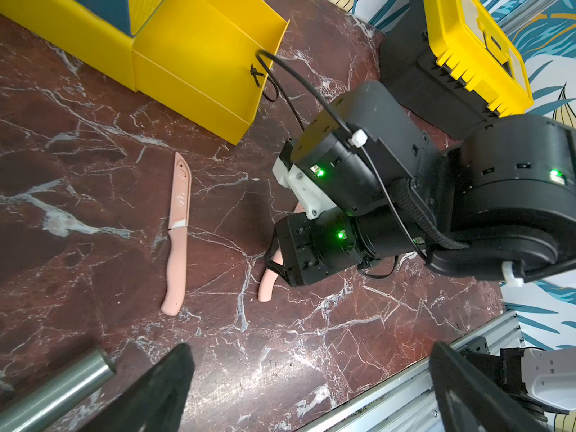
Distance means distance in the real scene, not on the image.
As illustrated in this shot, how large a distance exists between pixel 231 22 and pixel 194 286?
36.6cm

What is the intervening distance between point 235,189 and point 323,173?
0.653 ft

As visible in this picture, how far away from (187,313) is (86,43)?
0.27 m

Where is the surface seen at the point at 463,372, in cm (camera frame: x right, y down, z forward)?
(5.5, 4.6, 7.1)

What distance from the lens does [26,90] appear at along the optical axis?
0.839 ft

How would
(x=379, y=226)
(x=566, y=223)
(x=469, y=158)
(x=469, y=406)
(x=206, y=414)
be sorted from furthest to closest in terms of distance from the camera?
(x=206, y=414) → (x=379, y=226) → (x=469, y=158) → (x=566, y=223) → (x=469, y=406)

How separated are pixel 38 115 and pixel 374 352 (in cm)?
49.8

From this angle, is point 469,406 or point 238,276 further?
point 238,276

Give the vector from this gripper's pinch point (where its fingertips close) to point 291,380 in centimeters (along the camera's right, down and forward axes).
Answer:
(-0.4, 14.6, 21.5)

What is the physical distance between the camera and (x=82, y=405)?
0.23 metres

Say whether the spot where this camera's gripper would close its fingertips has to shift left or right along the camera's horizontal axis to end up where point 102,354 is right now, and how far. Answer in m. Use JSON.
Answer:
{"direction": "left", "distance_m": 0.164}

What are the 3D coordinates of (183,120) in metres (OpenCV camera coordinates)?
(-0.131, -0.113, 0.319)

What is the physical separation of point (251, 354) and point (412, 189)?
25.9 centimetres

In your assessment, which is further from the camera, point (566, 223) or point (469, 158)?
point (469, 158)

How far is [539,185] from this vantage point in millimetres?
109

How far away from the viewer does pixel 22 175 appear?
241 millimetres

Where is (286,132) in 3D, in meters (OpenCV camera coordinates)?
(-0.001, -0.126, 0.391)

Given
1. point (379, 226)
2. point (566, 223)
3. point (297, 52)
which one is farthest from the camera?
point (297, 52)

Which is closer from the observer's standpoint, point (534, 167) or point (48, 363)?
point (534, 167)

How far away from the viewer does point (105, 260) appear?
254 millimetres

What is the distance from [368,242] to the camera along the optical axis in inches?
7.55

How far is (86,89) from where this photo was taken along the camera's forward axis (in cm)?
27.8

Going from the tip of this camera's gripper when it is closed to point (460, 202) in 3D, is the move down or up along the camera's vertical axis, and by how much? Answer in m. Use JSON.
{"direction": "up", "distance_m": 0.058}

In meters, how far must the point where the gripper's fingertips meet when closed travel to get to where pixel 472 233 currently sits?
0.11

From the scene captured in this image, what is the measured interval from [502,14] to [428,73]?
1.396 feet

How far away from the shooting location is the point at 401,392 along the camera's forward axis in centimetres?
38.3

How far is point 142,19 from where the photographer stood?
0.766ft
